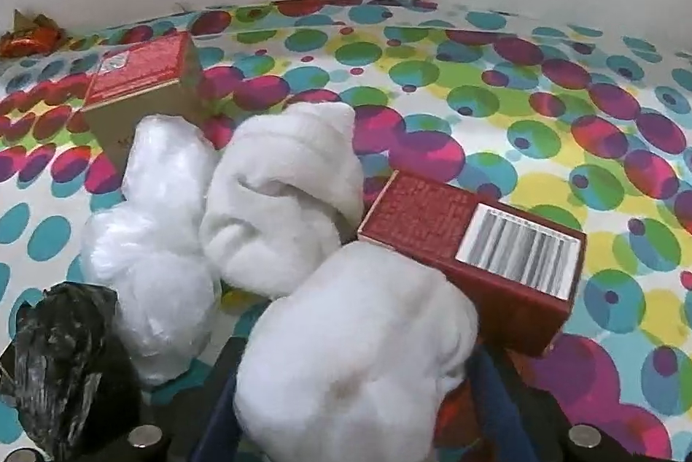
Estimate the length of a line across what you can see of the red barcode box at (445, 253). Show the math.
True size ≈ 6.1 cm
Endpoints: (361, 223), (573, 301)
Size in the image = √((573 - 361)² + (301 - 223)²) = 226 px
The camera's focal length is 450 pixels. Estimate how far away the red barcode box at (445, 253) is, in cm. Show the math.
Depth = focal length × true size / size in the image = 450 × 6.1 / 226 = 12.1 cm
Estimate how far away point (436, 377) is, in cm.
8.9
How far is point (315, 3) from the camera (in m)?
0.258
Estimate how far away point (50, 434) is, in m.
0.077
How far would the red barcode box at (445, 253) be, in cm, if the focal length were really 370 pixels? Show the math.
Depth = focal length × true size / size in the image = 370 × 6.1 / 226 = 10.0 cm
